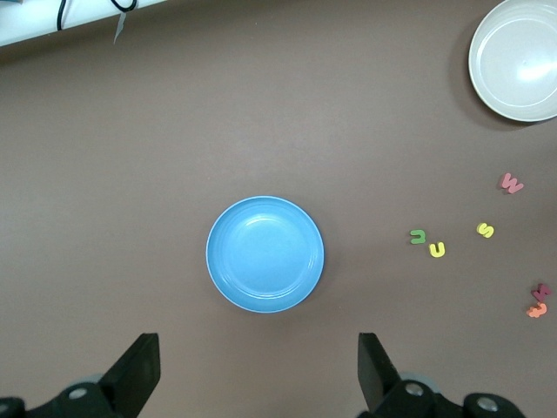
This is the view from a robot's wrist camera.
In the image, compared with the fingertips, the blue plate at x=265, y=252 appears higher.
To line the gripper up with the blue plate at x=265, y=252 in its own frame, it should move 17 millimetres left and 43 millimetres down.
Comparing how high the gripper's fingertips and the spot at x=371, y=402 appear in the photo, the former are higher.
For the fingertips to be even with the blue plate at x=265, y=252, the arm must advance 415 millimetres.
